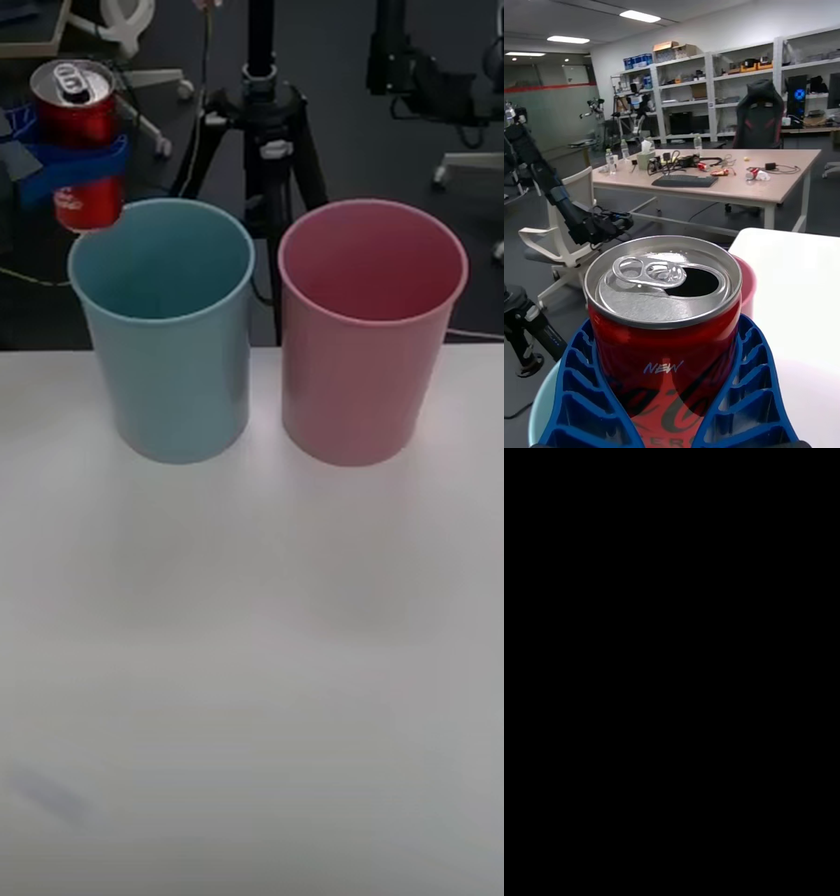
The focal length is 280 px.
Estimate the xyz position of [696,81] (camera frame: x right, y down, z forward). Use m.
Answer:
(0.599, -3.373, 6.398)

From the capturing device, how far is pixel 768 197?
4.693 feet

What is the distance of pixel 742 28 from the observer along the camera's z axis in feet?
18.37

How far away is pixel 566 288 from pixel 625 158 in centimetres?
133.5

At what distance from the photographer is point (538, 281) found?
2.37 meters

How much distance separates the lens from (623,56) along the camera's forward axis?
7.03m

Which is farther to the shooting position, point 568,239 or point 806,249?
point 568,239

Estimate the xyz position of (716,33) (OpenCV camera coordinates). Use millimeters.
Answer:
(989, -4131, 5867)

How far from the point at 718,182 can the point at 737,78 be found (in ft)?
17.73

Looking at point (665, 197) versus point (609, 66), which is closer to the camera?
point (665, 197)

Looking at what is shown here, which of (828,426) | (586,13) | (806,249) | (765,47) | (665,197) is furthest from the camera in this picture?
(765,47)

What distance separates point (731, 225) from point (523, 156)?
2.40 metres

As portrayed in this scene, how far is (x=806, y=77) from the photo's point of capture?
307.5cm

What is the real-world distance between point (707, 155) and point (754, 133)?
881mm

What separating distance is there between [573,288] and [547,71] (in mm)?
6472

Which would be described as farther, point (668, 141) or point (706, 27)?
point (668, 141)

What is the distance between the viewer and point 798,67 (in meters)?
5.33

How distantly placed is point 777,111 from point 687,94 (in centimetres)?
447.0

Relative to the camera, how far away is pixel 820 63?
16.879ft

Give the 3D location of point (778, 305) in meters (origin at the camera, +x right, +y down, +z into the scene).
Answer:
(0.251, 0.184, 0.636)

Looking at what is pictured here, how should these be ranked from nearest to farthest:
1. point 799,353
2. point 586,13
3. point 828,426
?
point 828,426, point 799,353, point 586,13

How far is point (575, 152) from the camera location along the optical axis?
23.566 feet

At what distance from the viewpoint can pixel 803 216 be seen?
234.8 cm
